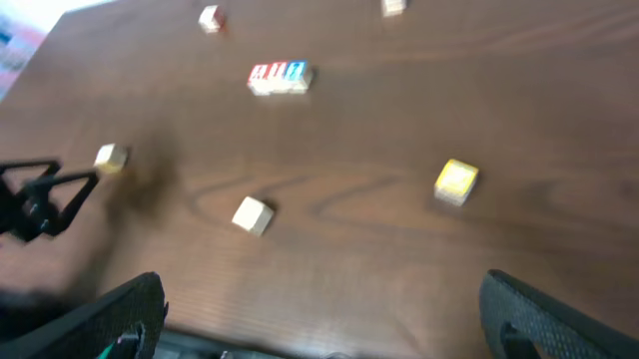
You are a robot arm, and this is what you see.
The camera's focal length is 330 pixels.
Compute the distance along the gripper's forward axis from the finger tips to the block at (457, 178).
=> 0.227 metres
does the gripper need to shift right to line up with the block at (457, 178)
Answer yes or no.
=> yes
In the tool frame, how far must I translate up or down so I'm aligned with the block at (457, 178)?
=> 0.065 metres down
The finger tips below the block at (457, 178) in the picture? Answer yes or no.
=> yes
